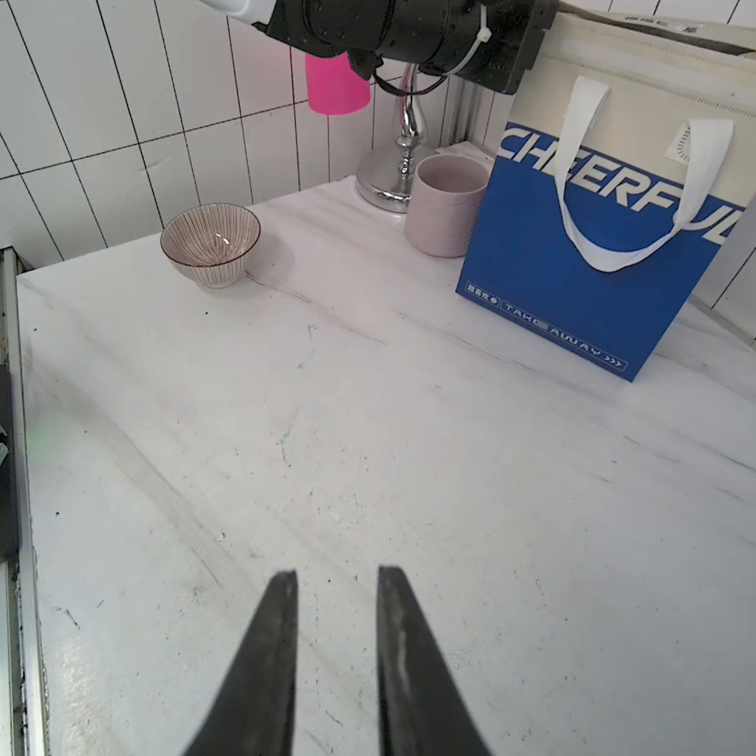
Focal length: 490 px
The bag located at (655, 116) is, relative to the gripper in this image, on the right.
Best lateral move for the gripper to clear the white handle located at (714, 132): left.
